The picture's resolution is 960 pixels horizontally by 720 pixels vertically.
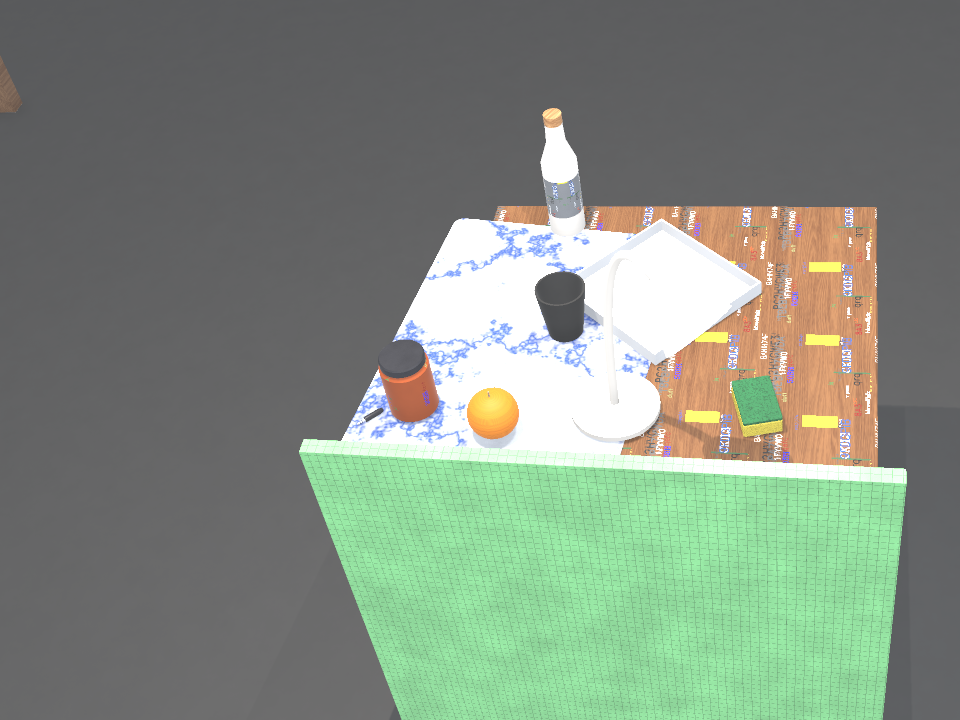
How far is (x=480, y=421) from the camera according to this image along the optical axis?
1.928 metres

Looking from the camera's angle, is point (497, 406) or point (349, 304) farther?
point (349, 304)

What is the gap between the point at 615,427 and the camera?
1926mm

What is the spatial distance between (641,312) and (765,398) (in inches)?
11.21

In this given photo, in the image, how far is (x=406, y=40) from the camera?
4055 millimetres

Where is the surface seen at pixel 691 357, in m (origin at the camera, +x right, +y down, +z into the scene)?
(0.321, -0.004, 2.028)

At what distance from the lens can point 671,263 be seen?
217.8cm

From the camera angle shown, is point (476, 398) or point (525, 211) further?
point (525, 211)

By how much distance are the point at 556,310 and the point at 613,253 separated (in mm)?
217

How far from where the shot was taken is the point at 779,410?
1.886 metres

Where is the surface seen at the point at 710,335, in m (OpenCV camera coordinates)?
(0.354, -0.038, 2.055)

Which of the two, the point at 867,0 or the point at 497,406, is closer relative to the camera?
the point at 497,406

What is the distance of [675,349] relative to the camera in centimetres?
166.5

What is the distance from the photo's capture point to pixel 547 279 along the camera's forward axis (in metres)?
2.077

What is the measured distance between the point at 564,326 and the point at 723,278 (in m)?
0.280

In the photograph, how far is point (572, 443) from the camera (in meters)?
1.853

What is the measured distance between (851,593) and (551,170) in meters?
0.928
